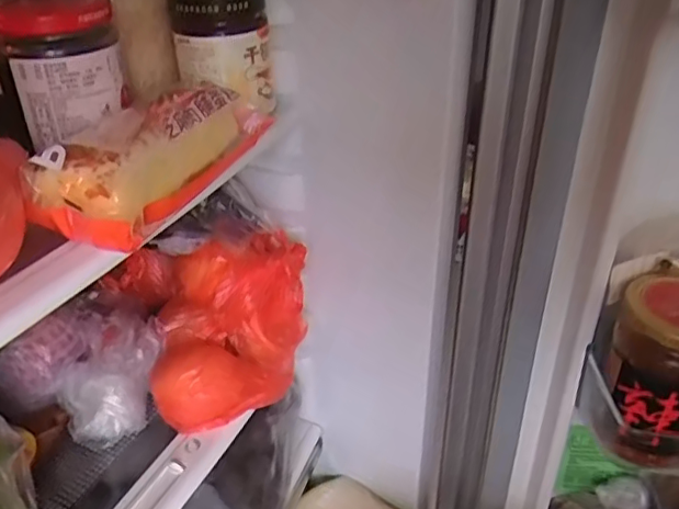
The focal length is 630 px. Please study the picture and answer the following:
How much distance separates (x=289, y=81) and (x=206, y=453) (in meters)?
0.265

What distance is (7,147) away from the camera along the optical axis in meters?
0.289

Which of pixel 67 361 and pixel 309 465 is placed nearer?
pixel 67 361

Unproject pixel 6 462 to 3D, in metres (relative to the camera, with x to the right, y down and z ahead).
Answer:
(-0.180, 0.112, 0.340)

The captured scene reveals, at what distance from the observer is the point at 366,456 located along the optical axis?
2.101ft

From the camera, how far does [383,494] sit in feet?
2.143

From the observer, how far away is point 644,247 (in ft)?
1.328

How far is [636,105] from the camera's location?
360mm

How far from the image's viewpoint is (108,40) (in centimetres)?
34.1

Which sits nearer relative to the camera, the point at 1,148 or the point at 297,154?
the point at 1,148

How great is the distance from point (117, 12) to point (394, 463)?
48.2 centimetres

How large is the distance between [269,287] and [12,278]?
203 millimetres

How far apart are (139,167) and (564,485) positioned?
1.642 feet

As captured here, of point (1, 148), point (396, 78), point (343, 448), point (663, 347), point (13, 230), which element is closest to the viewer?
point (13, 230)

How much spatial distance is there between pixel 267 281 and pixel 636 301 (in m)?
0.250

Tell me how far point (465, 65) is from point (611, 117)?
0.099 meters

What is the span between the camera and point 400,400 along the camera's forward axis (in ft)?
1.985

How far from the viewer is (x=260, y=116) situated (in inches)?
15.50

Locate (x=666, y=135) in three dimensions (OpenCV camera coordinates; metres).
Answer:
(0.213, -0.078, 0.410)

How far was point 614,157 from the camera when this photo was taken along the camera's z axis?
16.38 inches

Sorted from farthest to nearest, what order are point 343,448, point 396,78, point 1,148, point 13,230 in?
point 343,448 > point 396,78 > point 1,148 > point 13,230

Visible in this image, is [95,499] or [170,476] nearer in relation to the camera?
[170,476]

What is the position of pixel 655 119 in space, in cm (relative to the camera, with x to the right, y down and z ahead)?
(19.2, -8.3, 38.3)
